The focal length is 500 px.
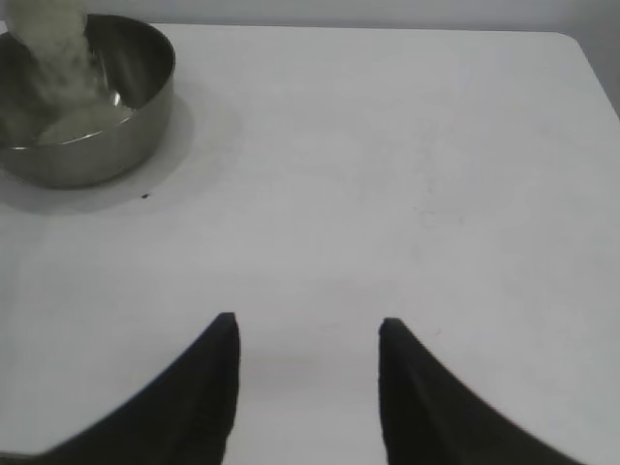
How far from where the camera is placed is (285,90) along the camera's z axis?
523mm

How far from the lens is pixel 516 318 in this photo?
1.167 ft

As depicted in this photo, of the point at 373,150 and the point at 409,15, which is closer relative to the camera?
the point at 373,150

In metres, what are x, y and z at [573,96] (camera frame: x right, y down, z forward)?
(0.265, -0.128, 0.512)

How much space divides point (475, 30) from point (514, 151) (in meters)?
0.215

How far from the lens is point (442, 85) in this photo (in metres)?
0.526

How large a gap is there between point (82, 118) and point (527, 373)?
439 mm

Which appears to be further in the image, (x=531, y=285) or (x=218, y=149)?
(x=218, y=149)

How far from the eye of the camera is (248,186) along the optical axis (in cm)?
43.7

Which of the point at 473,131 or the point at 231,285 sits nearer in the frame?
the point at 231,285

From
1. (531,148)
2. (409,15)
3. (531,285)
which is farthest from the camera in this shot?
(409,15)

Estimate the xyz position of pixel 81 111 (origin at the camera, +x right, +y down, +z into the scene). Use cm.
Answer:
(-22.2, -10.6, 48.1)

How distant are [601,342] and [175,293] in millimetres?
302

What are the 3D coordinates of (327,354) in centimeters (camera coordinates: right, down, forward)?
(1.0, 9.1, 34.1)

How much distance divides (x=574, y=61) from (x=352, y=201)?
327mm

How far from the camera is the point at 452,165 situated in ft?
1.480

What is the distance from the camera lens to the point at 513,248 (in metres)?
0.392

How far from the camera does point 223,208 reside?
1.378 ft

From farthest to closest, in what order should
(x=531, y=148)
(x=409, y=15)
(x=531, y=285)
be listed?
(x=409, y=15) > (x=531, y=148) > (x=531, y=285)

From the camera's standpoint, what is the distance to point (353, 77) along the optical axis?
21.15 inches

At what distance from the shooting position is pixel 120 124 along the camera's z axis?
38.0 cm

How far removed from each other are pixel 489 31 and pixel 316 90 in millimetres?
235

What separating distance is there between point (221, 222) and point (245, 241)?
0.030m
